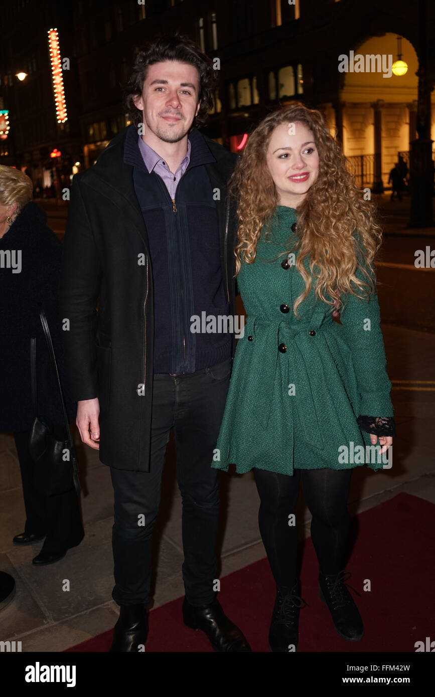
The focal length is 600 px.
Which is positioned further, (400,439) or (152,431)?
(400,439)

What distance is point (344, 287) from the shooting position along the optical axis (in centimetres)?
250

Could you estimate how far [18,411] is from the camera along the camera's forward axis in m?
3.32

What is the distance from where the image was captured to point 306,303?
8.30 ft

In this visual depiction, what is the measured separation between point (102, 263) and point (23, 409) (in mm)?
1242

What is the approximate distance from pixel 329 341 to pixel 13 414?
1810 millimetres

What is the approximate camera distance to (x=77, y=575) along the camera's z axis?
337 cm

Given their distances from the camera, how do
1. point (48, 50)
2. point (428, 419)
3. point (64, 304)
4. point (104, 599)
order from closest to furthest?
1. point (64, 304)
2. point (104, 599)
3. point (428, 419)
4. point (48, 50)

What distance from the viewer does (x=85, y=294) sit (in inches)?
97.7

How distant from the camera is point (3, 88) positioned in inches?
2692

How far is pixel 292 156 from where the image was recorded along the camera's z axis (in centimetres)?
252

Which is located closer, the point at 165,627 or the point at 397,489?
the point at 165,627

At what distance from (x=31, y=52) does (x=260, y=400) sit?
68.3 metres

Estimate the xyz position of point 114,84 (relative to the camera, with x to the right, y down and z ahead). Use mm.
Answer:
(-7748, -19803, 45031)

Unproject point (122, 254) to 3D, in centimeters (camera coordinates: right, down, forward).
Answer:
(-39, -38, 243)

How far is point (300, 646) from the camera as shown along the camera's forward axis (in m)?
2.74

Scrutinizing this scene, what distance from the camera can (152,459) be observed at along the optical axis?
8.57ft

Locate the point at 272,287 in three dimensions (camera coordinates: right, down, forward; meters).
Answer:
(0.23, -0.26, 2.55)

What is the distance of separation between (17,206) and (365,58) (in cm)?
2814

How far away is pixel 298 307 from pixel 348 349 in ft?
1.05

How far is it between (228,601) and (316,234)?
6.18 ft

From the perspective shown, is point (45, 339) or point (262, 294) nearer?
point (262, 294)

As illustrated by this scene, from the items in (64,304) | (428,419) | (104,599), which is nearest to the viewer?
(64,304)
